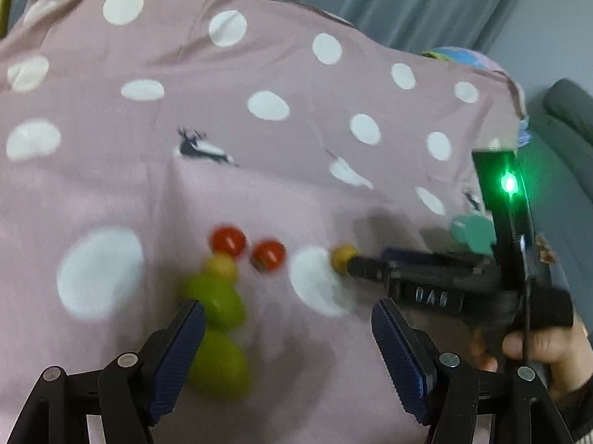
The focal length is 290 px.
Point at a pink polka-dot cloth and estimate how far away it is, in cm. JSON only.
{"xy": [149, 106], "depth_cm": 33.1}
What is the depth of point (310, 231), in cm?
28.4
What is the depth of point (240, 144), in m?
0.351
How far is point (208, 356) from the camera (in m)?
0.142
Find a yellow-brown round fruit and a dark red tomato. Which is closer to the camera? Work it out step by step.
Yellow-brown round fruit: at (341, 254), depth ~ 26.5 cm
Dark red tomato: at (227, 239), depth ~ 21.5 cm
Comparison: 21.5 < 26.5
Closer: dark red tomato
